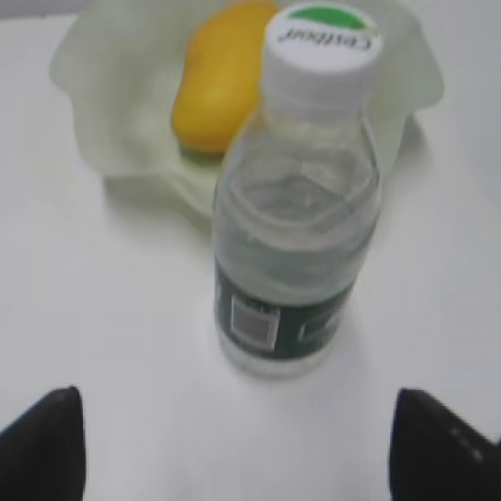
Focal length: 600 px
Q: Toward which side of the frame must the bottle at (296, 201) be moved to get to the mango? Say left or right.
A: left
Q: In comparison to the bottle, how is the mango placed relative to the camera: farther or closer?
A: farther
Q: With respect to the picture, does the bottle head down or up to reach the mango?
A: up
